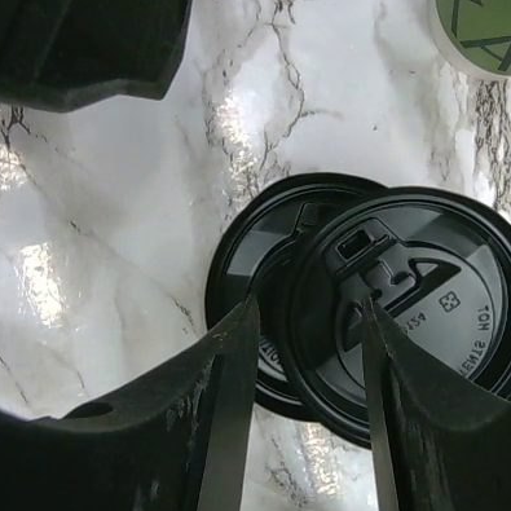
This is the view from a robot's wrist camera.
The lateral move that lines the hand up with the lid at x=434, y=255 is 4.2 cm right.
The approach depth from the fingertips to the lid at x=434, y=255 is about 2.8 cm.
